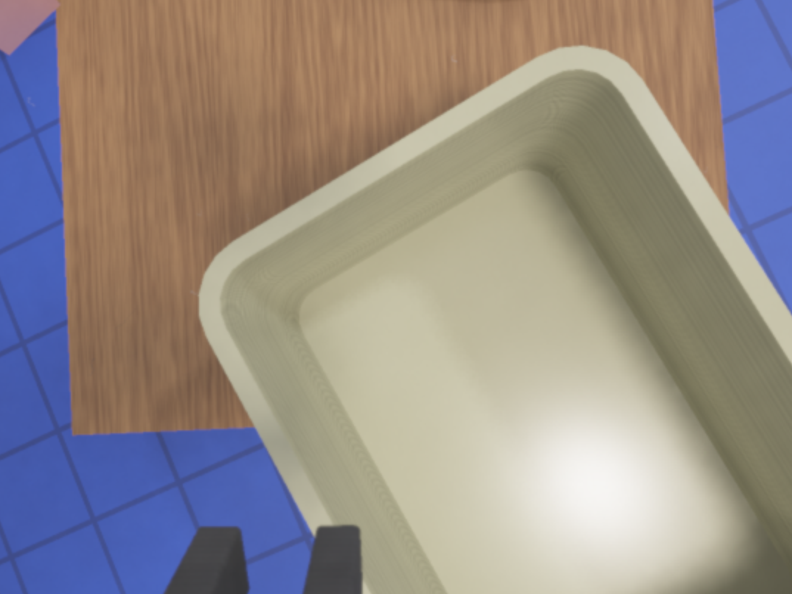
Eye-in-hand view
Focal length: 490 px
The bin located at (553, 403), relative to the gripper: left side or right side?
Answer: right
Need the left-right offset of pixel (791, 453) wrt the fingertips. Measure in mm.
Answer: right by 149 millimetres
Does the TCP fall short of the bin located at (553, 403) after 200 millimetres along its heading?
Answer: no
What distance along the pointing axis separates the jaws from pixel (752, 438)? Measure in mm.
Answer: 77 millimetres
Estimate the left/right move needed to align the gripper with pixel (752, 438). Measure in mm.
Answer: right by 150 millimetres
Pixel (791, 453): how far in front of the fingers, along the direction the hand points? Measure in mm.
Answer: 60 millimetres
